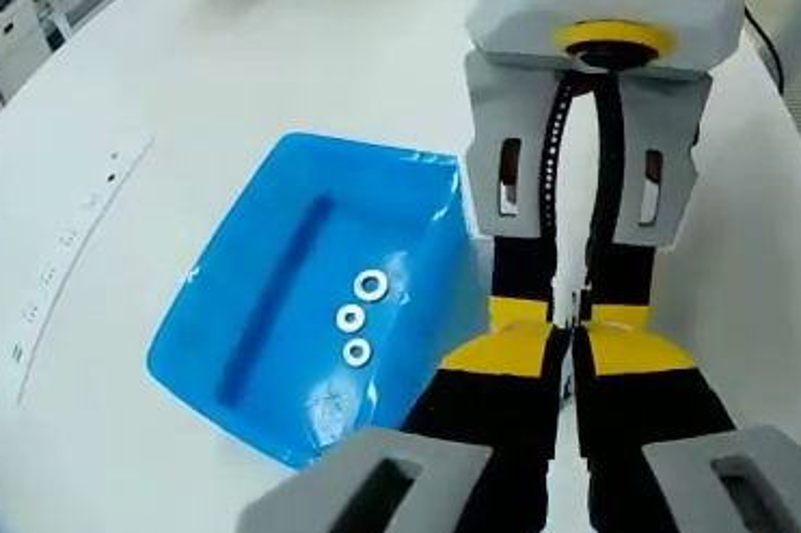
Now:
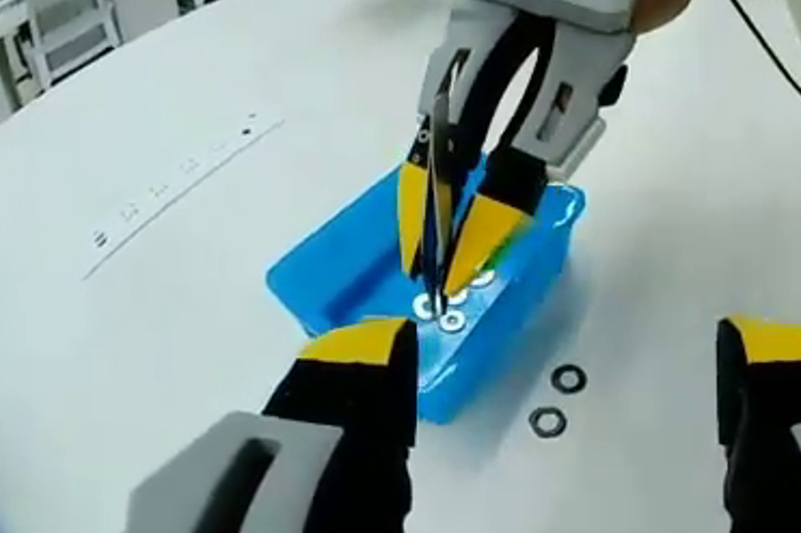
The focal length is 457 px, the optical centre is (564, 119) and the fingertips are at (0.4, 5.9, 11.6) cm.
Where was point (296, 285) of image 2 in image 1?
[178, 361]
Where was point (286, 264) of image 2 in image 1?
[162, 338]
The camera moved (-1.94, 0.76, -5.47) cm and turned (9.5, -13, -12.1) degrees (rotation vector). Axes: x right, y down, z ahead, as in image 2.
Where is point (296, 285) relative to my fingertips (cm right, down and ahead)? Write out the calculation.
Match in image 1: (178, 361)
Lens distortion: too large to triangulate
Estimated depth: about 21.7 cm
Right of the camera: about -15.4 cm
Down from the camera: about 9.6 cm
From the fingertips = (right, down, depth) - fingertips = (-15.4, 9.6, 21.7) - (0.4, 5.9, 11.6) = (-15.8, 3.7, 10.1) cm
Would closing now pinch that exact spot? no
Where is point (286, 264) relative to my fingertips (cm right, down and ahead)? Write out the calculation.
Match in image 1: (162, 338)
Lens distortion: too large to triangulate
Estimated depth: about 21.1 cm
Right of the camera: about -15.5 cm
Down from the camera: about 8.1 cm
From the fingertips = (right, down, depth) - fingertips = (-15.5, 8.1, 21.1) - (0.4, 5.9, 11.6) = (-15.9, 2.2, 9.5) cm
Would closing now pinch that exact spot? no
